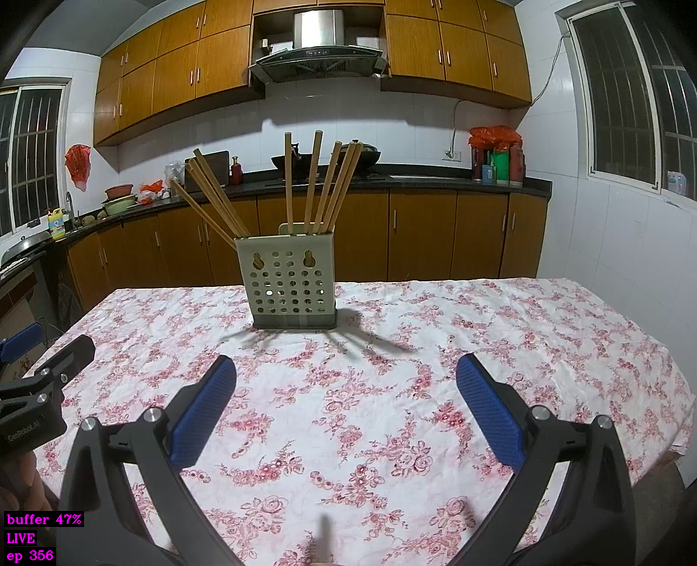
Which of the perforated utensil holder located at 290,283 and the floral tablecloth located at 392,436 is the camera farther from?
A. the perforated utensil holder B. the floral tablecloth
A.

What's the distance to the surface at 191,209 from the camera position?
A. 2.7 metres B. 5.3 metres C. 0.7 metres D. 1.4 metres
D.

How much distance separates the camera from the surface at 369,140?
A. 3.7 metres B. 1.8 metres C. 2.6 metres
B.

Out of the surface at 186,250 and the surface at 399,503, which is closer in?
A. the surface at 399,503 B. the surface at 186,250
A.

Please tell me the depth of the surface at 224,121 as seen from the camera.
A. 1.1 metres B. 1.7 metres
B.

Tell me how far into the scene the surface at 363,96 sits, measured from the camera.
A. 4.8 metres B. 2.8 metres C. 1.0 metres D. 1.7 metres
D.

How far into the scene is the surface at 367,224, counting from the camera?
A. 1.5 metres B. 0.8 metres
A.

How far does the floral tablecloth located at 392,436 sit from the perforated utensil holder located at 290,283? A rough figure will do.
0.2 metres

